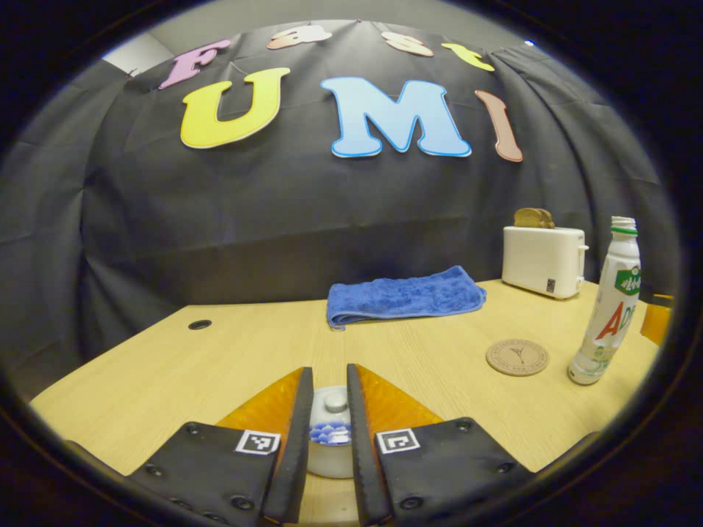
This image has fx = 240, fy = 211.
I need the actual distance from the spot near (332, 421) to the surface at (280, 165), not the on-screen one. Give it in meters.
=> ~0.592m
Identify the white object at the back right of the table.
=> It is a toaster with bread sticking out of the top.
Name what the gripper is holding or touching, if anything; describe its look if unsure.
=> A round white object with a blue pattern, seemingly between the fingers
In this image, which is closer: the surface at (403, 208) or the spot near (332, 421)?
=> The spot near (332, 421) is in front.
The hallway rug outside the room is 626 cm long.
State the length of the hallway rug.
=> 626 cm
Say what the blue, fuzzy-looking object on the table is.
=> A folded blue towel
